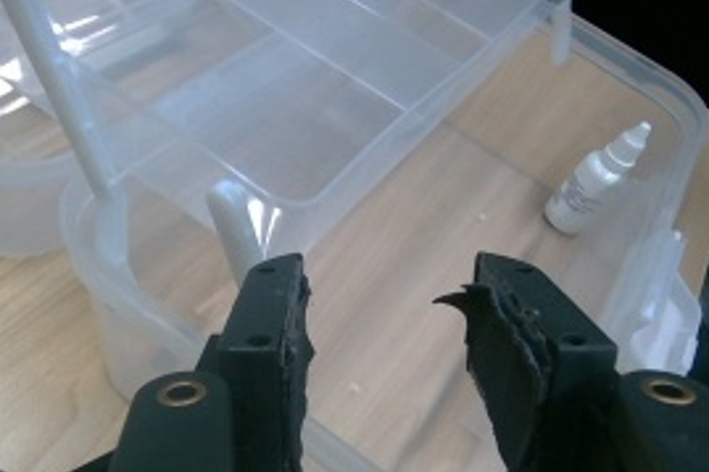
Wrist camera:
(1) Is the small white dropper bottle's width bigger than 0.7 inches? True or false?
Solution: True
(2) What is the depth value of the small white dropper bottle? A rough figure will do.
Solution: Roughly 14 inches from the viewpoint.
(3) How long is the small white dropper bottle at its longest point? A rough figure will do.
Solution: It measures roughly 3 inches.
